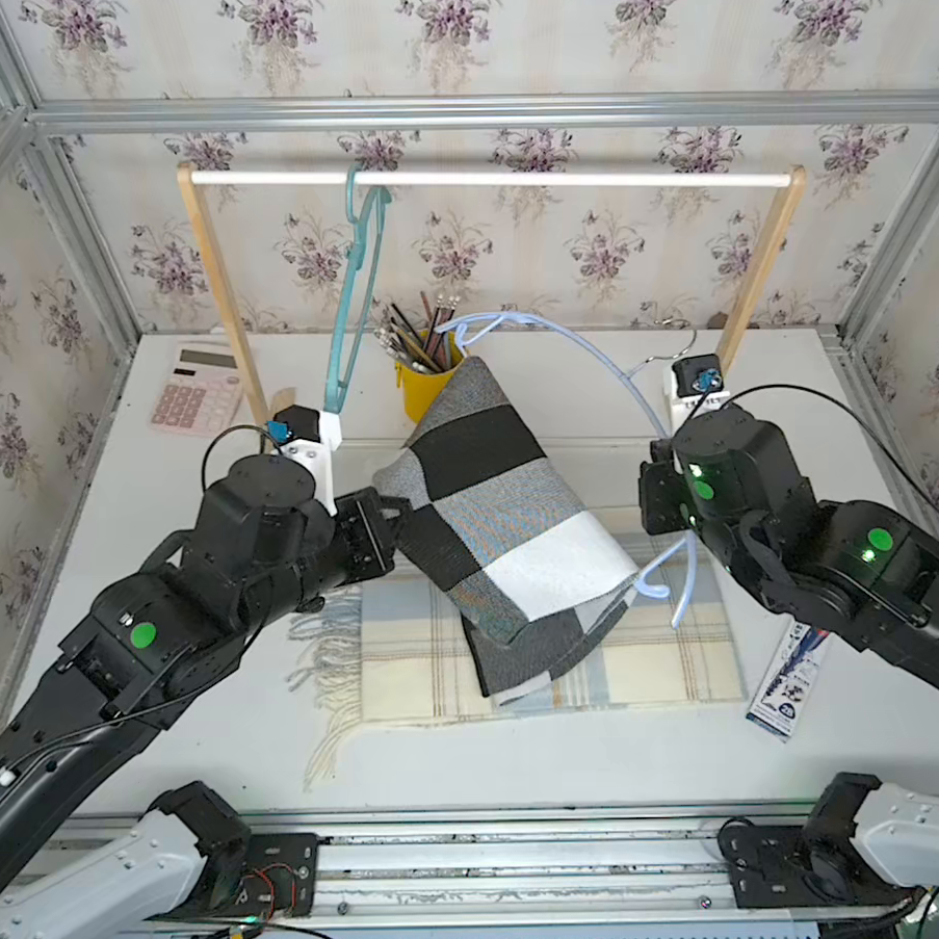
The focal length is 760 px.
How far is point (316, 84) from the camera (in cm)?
97.1
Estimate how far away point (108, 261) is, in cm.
114.2
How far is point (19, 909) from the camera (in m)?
0.51
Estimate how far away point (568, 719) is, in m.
0.85
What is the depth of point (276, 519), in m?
0.48
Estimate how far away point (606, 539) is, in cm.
68.0
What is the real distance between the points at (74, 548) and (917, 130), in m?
1.25
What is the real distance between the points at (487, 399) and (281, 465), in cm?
29.5
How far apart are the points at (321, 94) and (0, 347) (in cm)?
51.7
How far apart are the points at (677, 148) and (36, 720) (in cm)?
97.1
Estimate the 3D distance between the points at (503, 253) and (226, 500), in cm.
78.7
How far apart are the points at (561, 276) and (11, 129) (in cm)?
76.3
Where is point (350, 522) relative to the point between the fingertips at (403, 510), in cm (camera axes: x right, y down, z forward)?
-3.2, -0.5, -10.3
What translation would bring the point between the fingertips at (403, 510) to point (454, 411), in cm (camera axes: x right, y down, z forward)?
4.4, -8.8, 7.4
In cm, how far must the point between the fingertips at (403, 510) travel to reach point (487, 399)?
15.2
